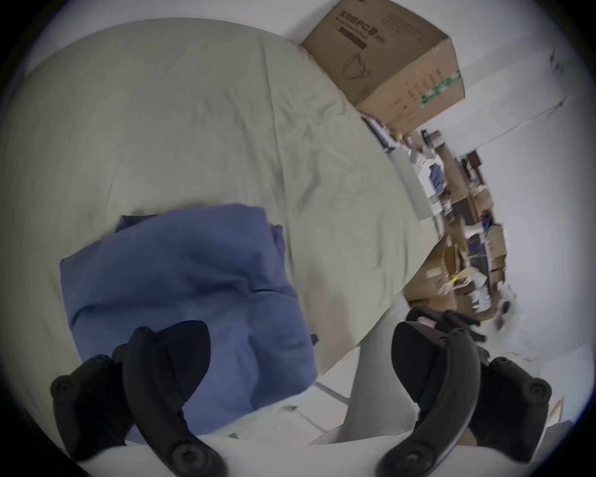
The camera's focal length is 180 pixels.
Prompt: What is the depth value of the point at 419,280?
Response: Depth: 41.6 inches.

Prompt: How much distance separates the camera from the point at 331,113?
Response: 16.5 inches from the camera.

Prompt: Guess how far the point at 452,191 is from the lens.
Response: About 43.5 inches from the camera.

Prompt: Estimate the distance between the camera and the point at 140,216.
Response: Somewhere near 5.5 inches.

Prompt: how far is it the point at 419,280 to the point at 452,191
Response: ~30.6 inches

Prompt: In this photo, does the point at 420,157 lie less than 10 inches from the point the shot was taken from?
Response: Nope

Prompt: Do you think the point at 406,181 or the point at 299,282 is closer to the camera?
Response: It's the point at 299,282.

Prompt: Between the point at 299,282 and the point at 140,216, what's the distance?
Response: 7.7 inches

